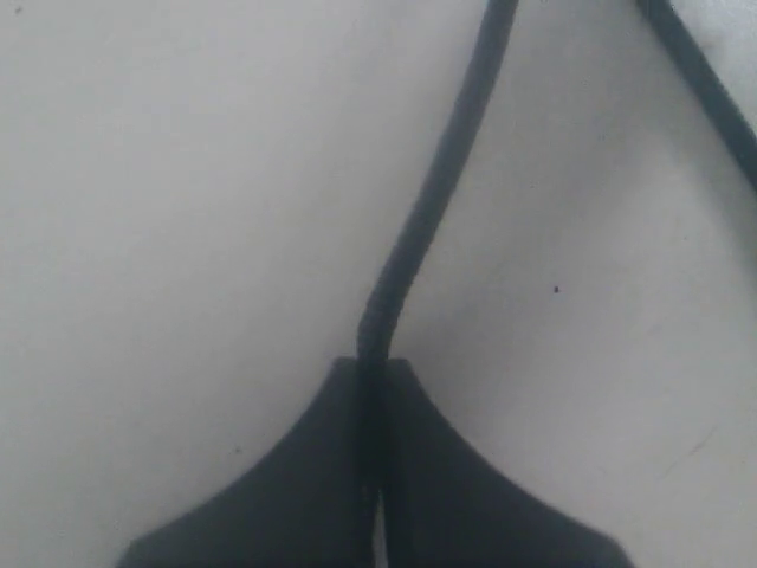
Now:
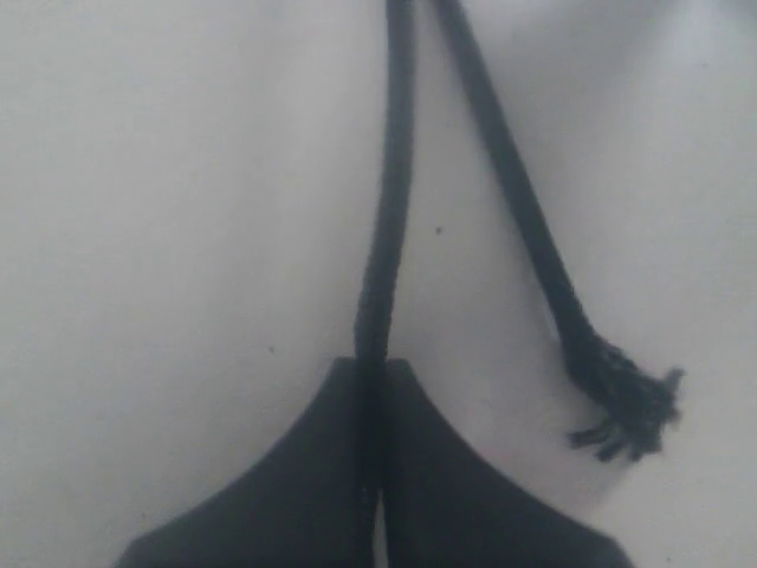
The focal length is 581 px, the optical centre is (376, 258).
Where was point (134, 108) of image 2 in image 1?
[278, 159]
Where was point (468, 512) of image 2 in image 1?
on the gripper
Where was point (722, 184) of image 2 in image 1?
out of view
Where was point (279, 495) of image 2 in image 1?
on the gripper
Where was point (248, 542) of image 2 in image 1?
on the gripper
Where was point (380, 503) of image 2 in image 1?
on the gripper
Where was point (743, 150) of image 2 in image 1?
out of view
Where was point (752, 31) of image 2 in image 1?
out of view
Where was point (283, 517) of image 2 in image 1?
on the gripper
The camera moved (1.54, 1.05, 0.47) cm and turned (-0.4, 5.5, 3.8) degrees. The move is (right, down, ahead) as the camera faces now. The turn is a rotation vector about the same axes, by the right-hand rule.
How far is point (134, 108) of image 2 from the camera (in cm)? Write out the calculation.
Match in image 1: (278, 159)
Lens distortion: small
With the camera's turn undone = (278, 159) rotated by (0.4, -5.5, -3.8) degrees = (213, 161)
Shift in x = 213 − 134 = 79 px
Pixels from centre = 213 − 376 = -163 px
Depth = (focal length × move right − pixels from centre × move ahead) / shift = (581 × 1.54 − (-163) × 0.47) / 79 = (894.74 − (-76.61)) / 79 = 971.35 / 79 = 12.3 cm
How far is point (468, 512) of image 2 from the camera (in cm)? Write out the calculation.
Match in image 1: it moves with the camera, so can't triangulate
Depth ≈ 6.4 cm
